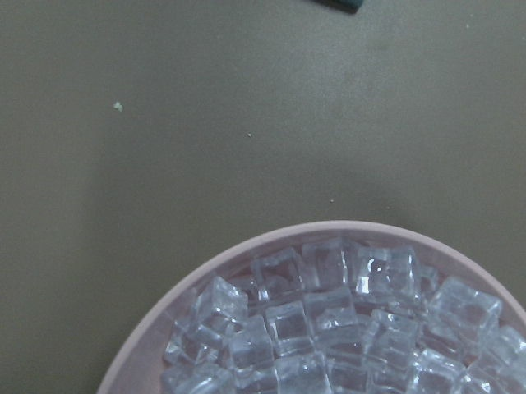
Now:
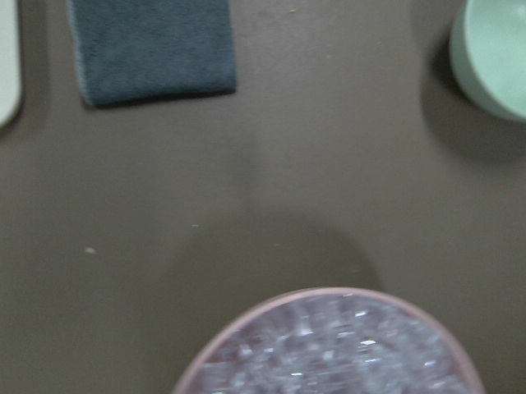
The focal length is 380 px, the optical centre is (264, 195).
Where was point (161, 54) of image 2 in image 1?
out of view
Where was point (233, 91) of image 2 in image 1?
[354, 11]
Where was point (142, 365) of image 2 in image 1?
[113, 268]
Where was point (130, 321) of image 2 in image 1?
[124, 208]
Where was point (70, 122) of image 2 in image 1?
out of view
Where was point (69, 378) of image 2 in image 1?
[18, 243]
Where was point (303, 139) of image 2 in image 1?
[409, 98]
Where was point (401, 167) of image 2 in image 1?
[502, 179]
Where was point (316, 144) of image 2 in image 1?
[420, 109]
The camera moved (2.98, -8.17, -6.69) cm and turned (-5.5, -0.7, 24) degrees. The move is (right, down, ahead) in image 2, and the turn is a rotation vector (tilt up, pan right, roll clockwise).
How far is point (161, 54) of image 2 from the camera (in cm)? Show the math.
Match in image 1: out of view, so can't triangulate
Depth by eye ≈ 30.2 cm
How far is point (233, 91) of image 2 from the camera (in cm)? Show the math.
Match in image 1: (354, 11)
Lens distortion: small
Without the rotation = (354, 11) rotated by (5.5, 0.7, -24) degrees = (269, -59)
Disparity in y = -59 - 91 = -150 px
Pixels from centre = -59 - 195 = -254 px
Depth = (focal length × move down - pixels from centre × move ahead) / disparity = (380 × (-8.17) - (-254) × (-6.69)) / (-150) = (-3104.6 - 1699.26) / (-150) = -4803.86 / (-150) = 32.0 cm
